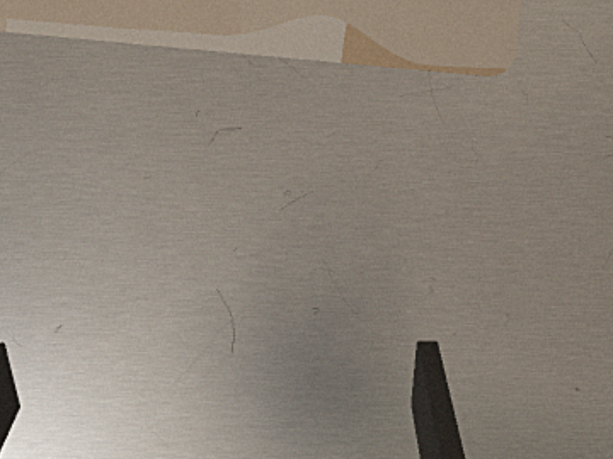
| end effector tip to the spot at [268, 26] distance (inches) | 7 |
| forward reach from the fingertips to the spot at [382, 240] (inches) | 6 |
| the spot at [382, 240] lateral displacement from the jaws (inches; count right as positive) | 2 |
